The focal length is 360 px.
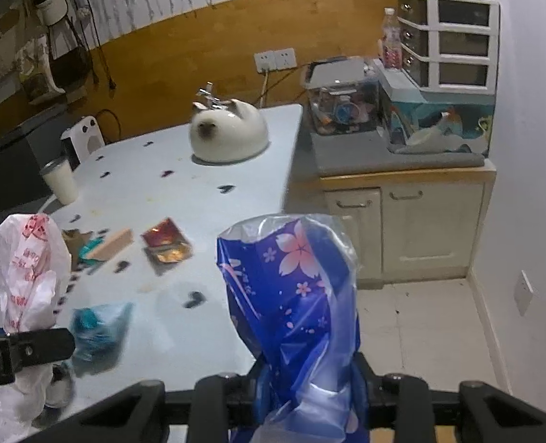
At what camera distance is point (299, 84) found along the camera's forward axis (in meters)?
1.434

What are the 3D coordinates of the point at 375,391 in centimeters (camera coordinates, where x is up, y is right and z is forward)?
(-4.8, 2.8, 8.9)

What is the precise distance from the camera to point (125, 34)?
1374 mm

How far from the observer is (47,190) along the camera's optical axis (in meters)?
1.471

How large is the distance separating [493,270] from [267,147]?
0.805m

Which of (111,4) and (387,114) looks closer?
(387,114)

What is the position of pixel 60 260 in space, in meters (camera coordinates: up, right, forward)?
(-0.017, -0.115, 0.168)

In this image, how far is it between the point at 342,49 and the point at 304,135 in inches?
29.41

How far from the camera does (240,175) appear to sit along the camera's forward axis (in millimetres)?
655

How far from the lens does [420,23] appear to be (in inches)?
31.26

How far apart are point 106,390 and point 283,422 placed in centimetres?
32.4

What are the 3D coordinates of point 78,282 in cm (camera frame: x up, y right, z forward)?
(-8.7, -32.0, 51.5)

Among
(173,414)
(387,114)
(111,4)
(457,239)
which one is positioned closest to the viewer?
(173,414)

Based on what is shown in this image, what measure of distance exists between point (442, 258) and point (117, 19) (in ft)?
5.625

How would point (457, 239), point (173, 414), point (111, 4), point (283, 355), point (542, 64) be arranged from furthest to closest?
point (111, 4) → point (457, 239) → point (542, 64) → point (283, 355) → point (173, 414)

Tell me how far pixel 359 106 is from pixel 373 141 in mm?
132

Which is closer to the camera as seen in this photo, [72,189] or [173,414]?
[173,414]

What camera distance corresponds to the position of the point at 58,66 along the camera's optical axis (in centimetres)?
140.2

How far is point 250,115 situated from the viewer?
67.8 cm

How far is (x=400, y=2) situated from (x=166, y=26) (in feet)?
3.173

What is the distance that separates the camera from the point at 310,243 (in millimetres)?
131

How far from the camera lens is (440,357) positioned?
1004 mm

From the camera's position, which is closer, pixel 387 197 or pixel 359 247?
pixel 387 197
